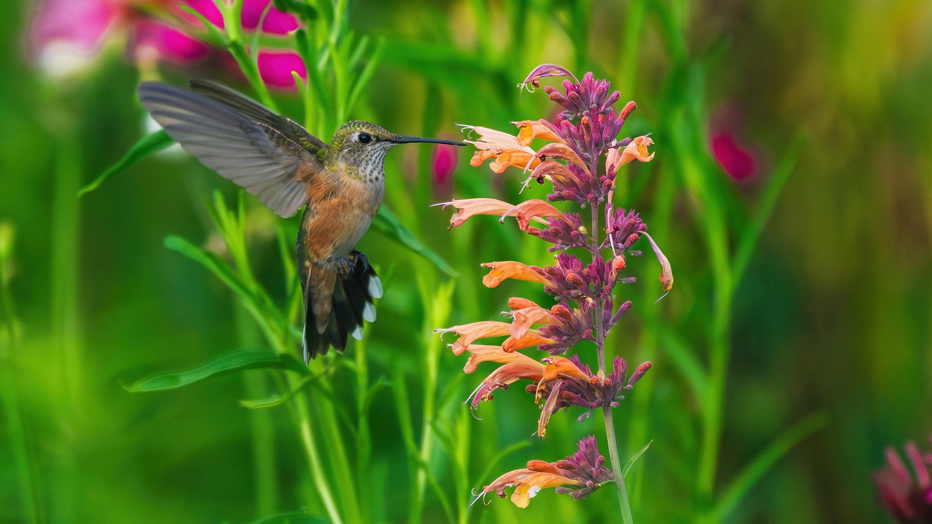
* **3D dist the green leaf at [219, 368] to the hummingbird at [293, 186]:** 0.06 m
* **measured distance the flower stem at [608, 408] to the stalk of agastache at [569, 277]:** 0.02 m
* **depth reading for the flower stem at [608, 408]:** 0.22 m
